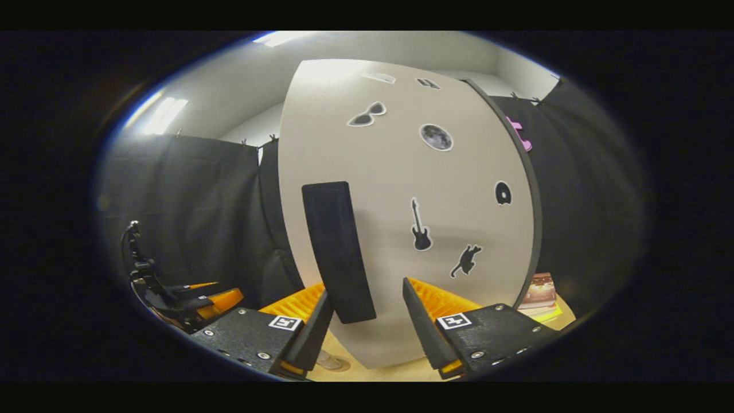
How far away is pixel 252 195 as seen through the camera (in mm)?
1117

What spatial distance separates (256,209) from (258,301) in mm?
742

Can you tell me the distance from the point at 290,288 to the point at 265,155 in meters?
1.080

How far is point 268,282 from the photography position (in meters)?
0.973

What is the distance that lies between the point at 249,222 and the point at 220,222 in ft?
0.816

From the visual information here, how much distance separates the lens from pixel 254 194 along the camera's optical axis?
44.13 inches

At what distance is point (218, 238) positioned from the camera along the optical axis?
3.207 feet

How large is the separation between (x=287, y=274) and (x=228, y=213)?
0.659 meters

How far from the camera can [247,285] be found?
3.201 ft

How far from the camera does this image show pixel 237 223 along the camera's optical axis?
1.053m

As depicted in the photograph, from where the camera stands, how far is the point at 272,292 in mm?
962

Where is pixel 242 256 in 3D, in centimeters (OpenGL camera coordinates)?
(-87.6, -35.9, -101.7)

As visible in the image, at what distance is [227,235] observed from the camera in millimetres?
1010

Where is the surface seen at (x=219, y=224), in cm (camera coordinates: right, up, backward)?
(-106.8, -11.0, -99.6)

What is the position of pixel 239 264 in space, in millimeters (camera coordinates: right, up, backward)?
(-898, -426, -1001)

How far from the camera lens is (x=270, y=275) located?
0.973 m
